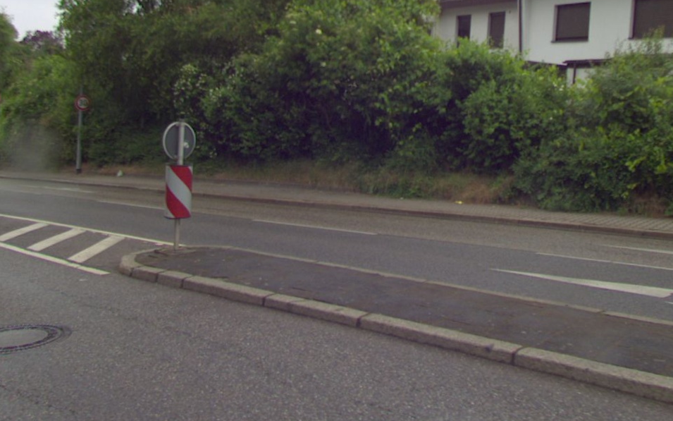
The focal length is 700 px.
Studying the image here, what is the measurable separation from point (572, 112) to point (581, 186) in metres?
2.50

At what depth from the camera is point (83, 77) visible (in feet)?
80.6

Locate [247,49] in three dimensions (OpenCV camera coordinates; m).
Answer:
(-2.75, -4.84, 21.52)

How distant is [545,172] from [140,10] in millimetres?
16161

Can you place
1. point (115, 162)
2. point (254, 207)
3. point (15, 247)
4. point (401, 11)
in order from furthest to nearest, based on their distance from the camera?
point (115, 162) > point (401, 11) > point (254, 207) > point (15, 247)

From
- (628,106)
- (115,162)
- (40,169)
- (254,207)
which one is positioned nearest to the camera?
(628,106)

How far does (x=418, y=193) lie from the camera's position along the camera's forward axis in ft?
55.5

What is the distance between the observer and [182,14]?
25364 mm

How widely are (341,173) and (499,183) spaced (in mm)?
4712

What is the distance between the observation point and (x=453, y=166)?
688 inches

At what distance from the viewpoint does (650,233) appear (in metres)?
11.6

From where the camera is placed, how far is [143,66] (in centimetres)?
2282

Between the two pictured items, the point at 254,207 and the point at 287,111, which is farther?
the point at 287,111

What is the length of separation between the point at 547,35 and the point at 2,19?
1623 inches

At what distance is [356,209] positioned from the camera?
15.9 metres

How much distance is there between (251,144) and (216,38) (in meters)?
3.36

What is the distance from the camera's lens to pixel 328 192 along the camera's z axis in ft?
62.5

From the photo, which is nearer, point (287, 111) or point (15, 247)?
point (15, 247)

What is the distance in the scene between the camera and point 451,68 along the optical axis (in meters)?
16.5

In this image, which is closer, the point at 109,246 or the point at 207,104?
the point at 109,246

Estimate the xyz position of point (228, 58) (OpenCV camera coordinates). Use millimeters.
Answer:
(-3615, -4918, 23249)

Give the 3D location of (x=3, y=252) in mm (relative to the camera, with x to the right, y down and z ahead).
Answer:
(-4350, 506, 9497)

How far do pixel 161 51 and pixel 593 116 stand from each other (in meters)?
14.0
